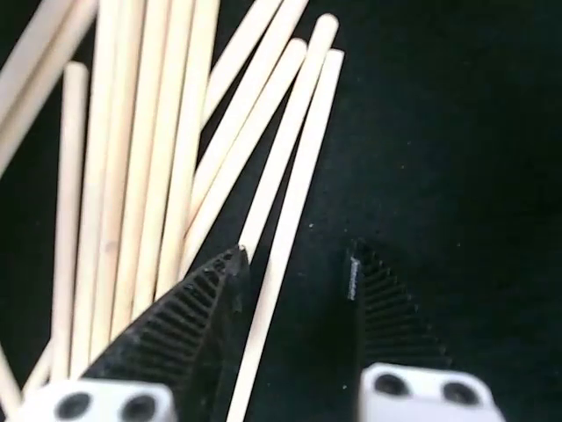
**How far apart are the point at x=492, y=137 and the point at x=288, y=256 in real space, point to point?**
About 6.8 cm.

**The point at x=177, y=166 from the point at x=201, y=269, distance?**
Looks like 2.9 cm.

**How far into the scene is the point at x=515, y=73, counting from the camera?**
10.8 cm or so.

